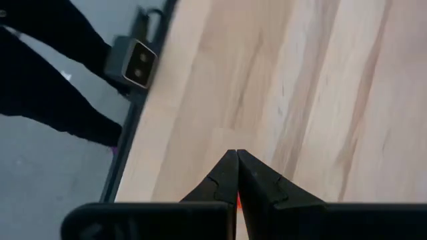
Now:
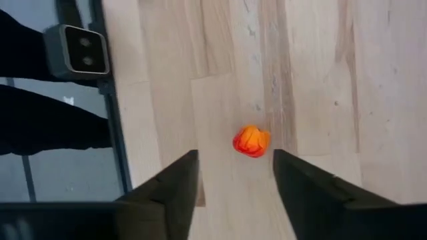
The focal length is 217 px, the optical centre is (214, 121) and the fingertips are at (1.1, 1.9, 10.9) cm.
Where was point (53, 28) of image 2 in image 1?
[124, 38]
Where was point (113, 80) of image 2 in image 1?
[147, 94]
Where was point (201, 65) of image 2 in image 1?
[229, 118]
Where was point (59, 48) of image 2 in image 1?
[122, 55]
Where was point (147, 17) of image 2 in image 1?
[200, 60]
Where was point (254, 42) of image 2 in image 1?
[279, 119]
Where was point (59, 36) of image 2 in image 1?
[127, 46]
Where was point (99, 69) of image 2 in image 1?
[142, 82]
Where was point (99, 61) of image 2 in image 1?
[145, 75]
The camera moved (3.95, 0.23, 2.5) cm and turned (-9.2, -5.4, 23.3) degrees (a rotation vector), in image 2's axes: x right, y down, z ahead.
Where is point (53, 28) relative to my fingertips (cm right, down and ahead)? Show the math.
Match in image 1: (124, 38)
Lens distortion: small
Corrected for the turn = (124, 38) rotated by (9.2, 5.4, -23.3) degrees = (109, 41)
Parallax in x = 109 - 53 = 56 px
Pixels from centre = 109 - 214 = -105 px
Depth = (focal length · move right - pixels from centre · move ahead) / parallax = (217 · 3.95 - (-105) · 2.5) / 56 = (857.15 - (-262.5)) / 56 = 1119.65 / 56 = 20.0 cm
Right of the camera ≈ -15.1 cm
Down from the camera ≈ -8.7 cm
From the fingertips = (right, down, depth) - fingertips = (-15.1, -8.7, 20.0) - (1.1, 1.9, 10.9) = (-16.2, -10.6, 9.1) cm
Is that point where the fingertips would close? no
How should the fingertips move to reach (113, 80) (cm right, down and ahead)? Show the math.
Match in image 1: (147, 94)
Lens distortion: small
Corrected for the turn = (147, 94) rotated by (9.2, 5.4, -23.3) degrees = (155, 85)
Parallax in x = 155 - 113 = 42 px
Pixels from centre = 155 - 214 = -59 px
Depth = (focal length · move right - pixels from centre · move ahead) / parallax = (217 · 3.95 - (-59) · 2.5) / 42 = (857.15 - (-147.5)) / 42 = 1004.65 / 42 = 23.9 cm
Right of the camera = (x - centre x) · depth / focal length = (113 - 214) · 23.9 / 217 = -11.1 cm
Down from the camera = (y - centre y) · depth / focal length = (80 - 121) · 23.9 / 217 = -4.5 cm
From the fingertips = (right, down, depth) - fingertips = (-11.1, -4.5, 23.9) - (1.1, 1.9, 10.9) = (-12.2, -6.4, 13.0) cm
Is that point where the fingertips would close? no
